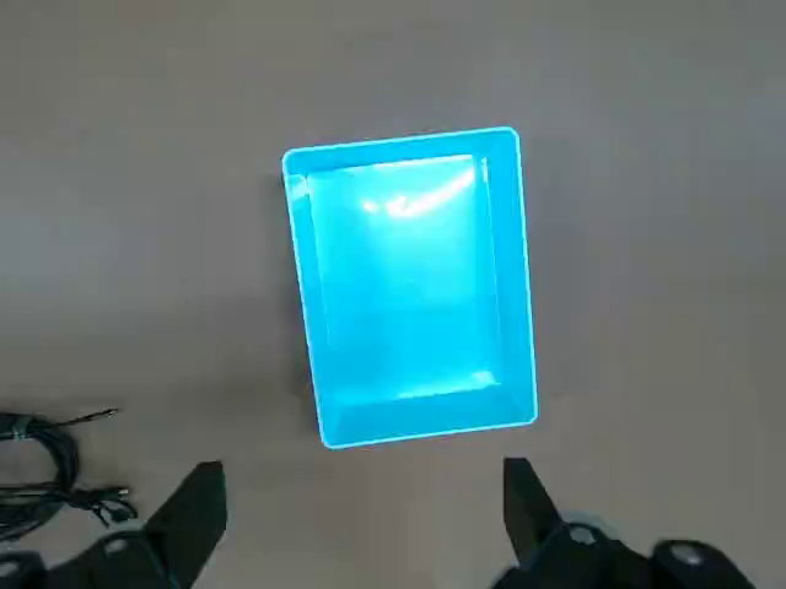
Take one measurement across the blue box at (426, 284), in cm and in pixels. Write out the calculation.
Physical size ~ 25.4 cm
Opposite edges: (302, 300), (527, 272)
Size in pixels = sqrt((527 - 302)**2 + (300 - 272)**2) = 227 px
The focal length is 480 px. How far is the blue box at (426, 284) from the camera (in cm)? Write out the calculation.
Distance from the camera = focal length * physical size / size in pixels = 480 * 25.4 / 227 = 53.7 cm
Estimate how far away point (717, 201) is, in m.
0.598
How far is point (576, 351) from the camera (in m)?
0.618
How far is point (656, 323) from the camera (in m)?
0.617
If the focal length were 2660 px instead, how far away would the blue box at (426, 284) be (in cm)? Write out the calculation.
Distance from the camera = focal length * physical size / size in pixels = 2660 * 25.4 / 227 = 297.6 cm
